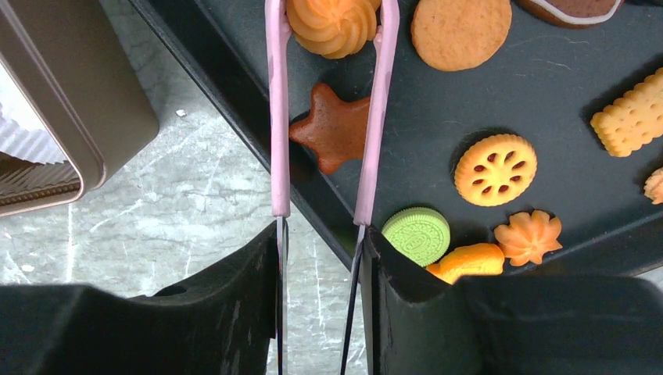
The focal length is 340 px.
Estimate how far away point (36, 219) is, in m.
0.21
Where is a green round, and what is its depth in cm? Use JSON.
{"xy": [417, 233], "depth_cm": 21.0}
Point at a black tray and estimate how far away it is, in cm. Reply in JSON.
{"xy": [560, 70], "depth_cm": 17.0}
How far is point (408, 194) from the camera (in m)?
0.21
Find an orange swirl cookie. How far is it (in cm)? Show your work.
Pixel: (335, 23)
Opposite edges: (292, 29), (376, 29)
Span in pixels = 376 - 292 = 84 px
Physical span ≈ 3.3 cm
Distance from the camera = focal length · physical span / span in pixels = 340 · 3.3 / 84 = 13.4 cm
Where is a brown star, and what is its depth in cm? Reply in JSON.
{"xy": [330, 132], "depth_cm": 17.2}
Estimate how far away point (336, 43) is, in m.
0.14
